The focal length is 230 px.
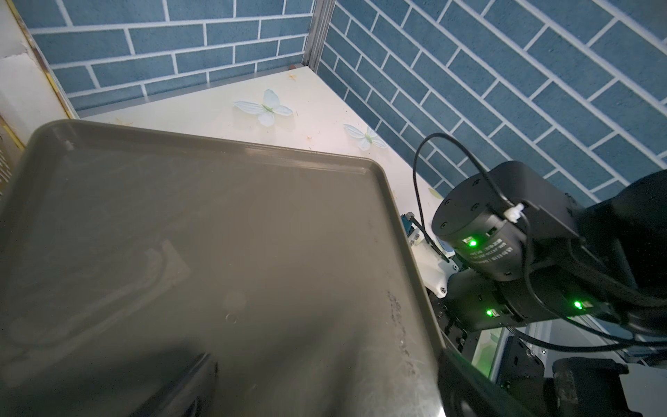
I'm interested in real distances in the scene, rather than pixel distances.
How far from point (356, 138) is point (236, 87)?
27.4 centimetres

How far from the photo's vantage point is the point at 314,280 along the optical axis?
13.0 centimetres

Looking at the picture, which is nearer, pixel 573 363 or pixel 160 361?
pixel 160 361

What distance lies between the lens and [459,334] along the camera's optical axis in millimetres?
229

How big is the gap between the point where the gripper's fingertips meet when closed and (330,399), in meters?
0.027

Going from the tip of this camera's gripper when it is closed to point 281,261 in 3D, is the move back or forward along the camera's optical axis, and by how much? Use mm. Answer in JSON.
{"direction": "forward", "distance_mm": 34}

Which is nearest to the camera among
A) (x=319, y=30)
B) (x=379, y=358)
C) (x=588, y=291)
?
(x=379, y=358)

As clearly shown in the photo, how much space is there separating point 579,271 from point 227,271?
208 mm

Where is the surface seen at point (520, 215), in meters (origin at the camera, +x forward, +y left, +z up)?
(0.148, -0.124, 0.005)

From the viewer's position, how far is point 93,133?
122 millimetres

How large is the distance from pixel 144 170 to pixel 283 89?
1.562ft

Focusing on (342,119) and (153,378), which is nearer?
(153,378)

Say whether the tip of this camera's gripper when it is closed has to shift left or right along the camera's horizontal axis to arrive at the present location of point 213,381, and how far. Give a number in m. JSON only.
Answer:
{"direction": "left", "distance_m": 0.041}

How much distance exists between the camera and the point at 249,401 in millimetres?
97

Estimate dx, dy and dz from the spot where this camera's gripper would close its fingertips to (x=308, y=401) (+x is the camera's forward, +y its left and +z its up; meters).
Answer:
(0.009, 0.008, -0.023)

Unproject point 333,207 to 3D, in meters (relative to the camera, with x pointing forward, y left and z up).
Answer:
(0.158, -0.005, 0.009)

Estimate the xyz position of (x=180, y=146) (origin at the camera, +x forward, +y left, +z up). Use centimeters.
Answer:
(13.9, 8.7, 4.3)

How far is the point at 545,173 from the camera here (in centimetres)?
44.7

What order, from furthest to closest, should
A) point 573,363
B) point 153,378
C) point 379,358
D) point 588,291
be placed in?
point 573,363
point 588,291
point 379,358
point 153,378

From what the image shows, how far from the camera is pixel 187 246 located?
11.7 centimetres

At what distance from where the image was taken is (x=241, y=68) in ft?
1.720

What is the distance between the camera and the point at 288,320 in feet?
0.382

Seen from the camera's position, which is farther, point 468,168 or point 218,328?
point 468,168

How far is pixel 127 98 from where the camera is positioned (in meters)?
0.401

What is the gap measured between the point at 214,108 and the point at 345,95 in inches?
14.58

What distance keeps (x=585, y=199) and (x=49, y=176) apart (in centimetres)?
68.5

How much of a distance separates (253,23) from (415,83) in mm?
363
